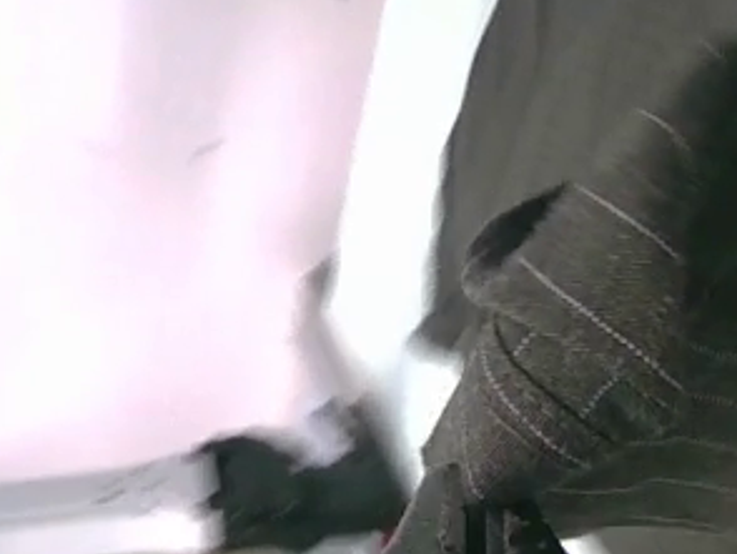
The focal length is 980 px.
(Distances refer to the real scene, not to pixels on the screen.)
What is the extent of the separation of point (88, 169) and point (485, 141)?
16.44 inches

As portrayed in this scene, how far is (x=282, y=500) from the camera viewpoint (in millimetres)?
713

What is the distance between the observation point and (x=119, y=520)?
679mm

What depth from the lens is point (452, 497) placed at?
0.123 metres

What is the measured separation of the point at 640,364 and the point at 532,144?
48.8 cm

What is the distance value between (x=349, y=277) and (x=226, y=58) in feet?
0.719

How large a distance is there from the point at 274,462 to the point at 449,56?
0.326m

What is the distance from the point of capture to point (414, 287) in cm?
78.0

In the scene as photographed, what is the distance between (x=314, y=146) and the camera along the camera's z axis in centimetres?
97.0

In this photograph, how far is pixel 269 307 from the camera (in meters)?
1.045

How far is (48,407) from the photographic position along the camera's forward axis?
3.356ft

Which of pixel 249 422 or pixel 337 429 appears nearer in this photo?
pixel 337 429

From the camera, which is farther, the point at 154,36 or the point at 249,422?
the point at 249,422

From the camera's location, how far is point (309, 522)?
2.393 ft

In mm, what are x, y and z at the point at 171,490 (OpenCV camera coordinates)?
(-137, 149, 703)

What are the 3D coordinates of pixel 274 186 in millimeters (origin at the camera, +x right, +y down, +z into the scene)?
(-89, -86, 979)

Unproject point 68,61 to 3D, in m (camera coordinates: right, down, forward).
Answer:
(-0.246, -0.178, 0.871)

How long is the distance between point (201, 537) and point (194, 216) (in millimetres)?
364

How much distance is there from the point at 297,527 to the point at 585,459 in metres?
0.623

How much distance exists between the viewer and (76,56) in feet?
2.858
